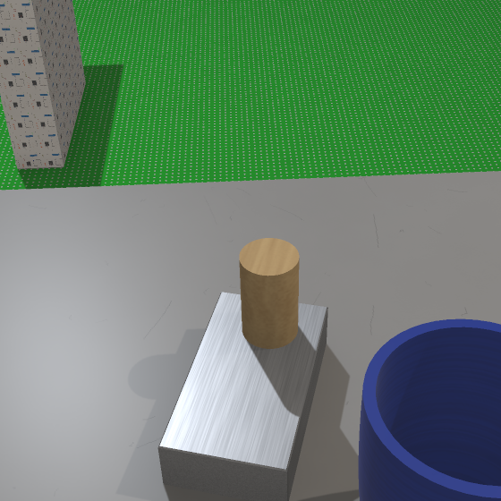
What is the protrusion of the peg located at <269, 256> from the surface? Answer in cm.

4 centimetres

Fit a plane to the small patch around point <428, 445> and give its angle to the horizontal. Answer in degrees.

82 degrees

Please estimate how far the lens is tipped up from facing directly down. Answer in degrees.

51 degrees

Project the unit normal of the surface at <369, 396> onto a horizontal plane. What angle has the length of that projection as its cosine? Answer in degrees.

90 degrees

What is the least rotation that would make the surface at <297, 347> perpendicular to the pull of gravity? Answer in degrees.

0 degrees

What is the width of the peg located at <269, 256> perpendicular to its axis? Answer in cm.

2 centimetres

